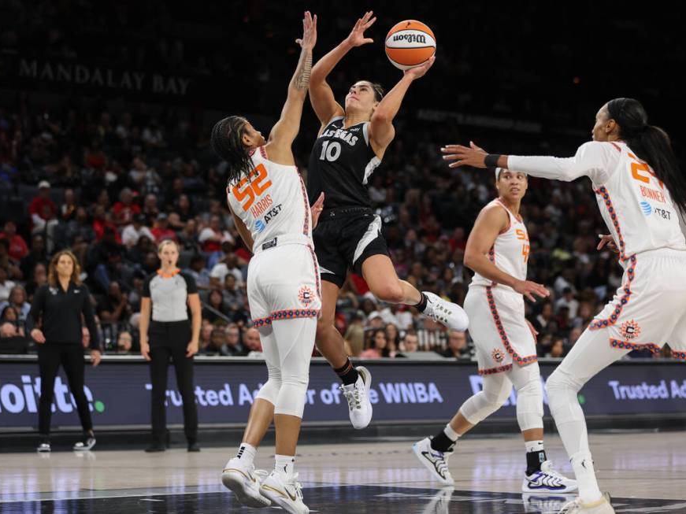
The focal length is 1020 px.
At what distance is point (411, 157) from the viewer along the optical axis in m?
27.1

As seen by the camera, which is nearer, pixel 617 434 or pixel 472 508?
pixel 472 508

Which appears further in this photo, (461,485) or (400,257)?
(400,257)

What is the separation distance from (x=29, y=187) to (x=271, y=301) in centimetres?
1410

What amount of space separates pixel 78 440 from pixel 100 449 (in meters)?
0.30

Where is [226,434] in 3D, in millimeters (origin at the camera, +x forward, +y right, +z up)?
(13145, -1504, -2287)

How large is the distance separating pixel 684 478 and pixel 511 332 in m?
1.78

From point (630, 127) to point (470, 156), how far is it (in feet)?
3.17

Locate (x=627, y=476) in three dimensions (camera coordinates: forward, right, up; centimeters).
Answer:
(833, 234, -181)

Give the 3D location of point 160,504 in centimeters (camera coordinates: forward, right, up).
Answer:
(647, -116, -157)

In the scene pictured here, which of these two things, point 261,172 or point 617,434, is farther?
point 617,434

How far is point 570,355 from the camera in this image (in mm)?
5812

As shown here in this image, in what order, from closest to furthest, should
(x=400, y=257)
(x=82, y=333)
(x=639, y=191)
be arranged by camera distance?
(x=639, y=191), (x=82, y=333), (x=400, y=257)

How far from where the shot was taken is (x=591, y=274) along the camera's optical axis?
22354 millimetres

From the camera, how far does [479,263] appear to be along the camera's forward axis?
7.87 metres

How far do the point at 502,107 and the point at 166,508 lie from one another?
1062 inches

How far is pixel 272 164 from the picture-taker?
6315mm

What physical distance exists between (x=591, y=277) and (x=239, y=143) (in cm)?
1714

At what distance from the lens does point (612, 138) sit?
6093 mm

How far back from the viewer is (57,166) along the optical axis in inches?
780

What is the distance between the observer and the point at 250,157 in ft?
20.9

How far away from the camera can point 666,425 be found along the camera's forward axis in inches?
660

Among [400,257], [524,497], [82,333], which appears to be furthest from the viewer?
[400,257]
